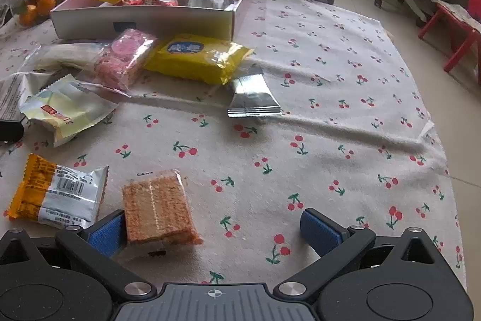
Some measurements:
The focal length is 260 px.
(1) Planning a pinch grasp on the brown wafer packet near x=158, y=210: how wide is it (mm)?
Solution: 35 mm.
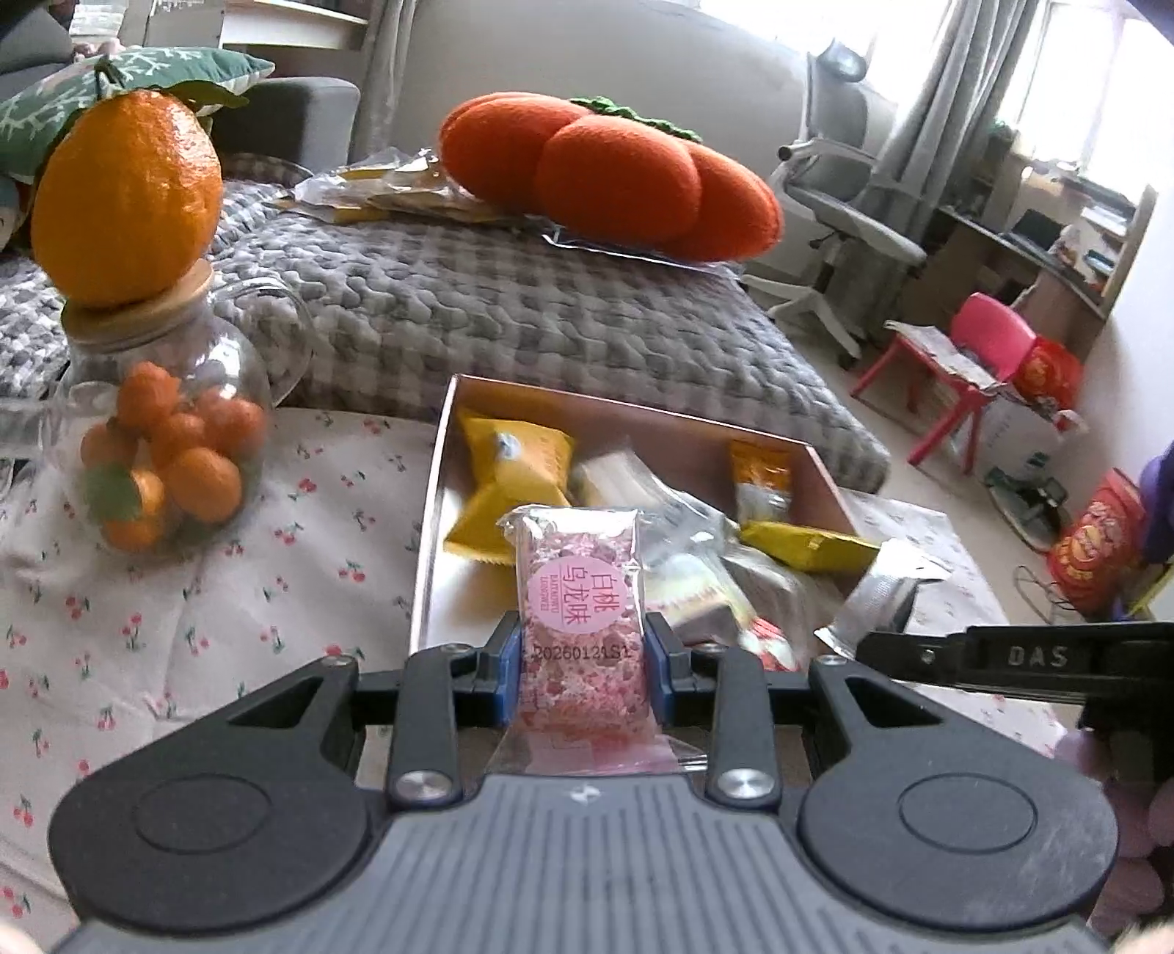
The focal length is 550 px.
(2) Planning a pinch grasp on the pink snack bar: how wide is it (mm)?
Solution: 31 mm.
